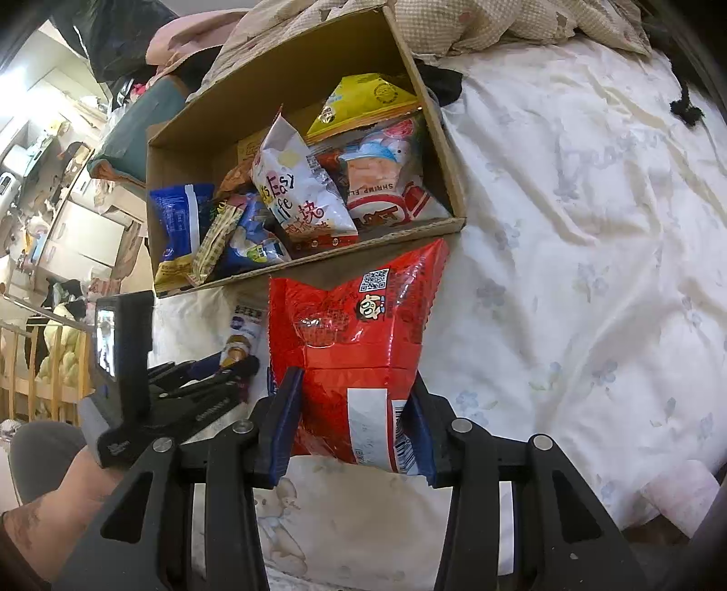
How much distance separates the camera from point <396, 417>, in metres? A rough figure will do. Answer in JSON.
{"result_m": 0.08}

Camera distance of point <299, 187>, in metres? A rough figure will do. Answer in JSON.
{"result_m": 0.18}

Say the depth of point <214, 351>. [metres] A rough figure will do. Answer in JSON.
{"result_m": 0.29}

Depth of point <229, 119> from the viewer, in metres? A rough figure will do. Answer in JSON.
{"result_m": 0.23}

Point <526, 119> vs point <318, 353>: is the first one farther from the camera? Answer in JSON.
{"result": true}

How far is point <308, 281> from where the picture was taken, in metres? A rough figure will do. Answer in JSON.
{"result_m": 0.26}

